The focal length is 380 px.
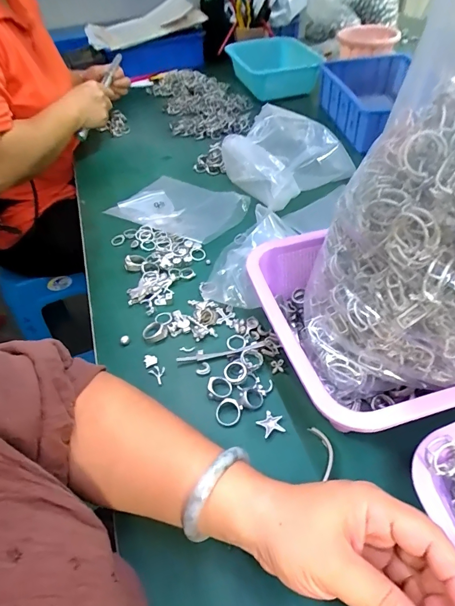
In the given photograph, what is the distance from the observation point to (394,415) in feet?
0.887

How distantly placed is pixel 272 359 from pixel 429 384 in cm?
15.2

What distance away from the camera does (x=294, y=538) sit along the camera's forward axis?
20.8 cm

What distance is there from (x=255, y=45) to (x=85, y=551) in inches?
46.16

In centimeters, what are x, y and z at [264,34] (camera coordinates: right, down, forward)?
(10.5, -77.5, 108.1)

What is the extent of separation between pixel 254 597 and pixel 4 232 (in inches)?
28.95

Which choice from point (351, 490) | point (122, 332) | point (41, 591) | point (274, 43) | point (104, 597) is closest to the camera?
point (41, 591)

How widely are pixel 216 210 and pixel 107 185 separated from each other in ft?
1.033

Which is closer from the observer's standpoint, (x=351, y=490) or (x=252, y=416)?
(x=351, y=490)

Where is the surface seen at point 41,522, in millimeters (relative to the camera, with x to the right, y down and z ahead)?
(-100, 118, 202)

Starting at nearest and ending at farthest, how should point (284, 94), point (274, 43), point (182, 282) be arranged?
point (182, 282), point (284, 94), point (274, 43)

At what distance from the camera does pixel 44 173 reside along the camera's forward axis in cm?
69.8

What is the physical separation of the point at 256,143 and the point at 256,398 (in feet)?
1.401

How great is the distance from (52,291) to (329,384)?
31.56 inches

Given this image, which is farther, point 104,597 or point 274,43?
point 274,43

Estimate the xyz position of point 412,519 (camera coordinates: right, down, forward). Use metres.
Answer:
(0.101, 0.118, 0.205)

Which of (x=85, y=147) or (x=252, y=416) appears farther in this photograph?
(x=85, y=147)

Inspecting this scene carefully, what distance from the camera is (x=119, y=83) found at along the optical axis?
0.818 meters

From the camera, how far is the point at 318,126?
61.1 cm

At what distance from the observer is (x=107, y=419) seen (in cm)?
28.9

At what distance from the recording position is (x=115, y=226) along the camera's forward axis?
576mm

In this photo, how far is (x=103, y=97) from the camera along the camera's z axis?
27.48 inches

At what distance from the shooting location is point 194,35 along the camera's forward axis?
0.992m
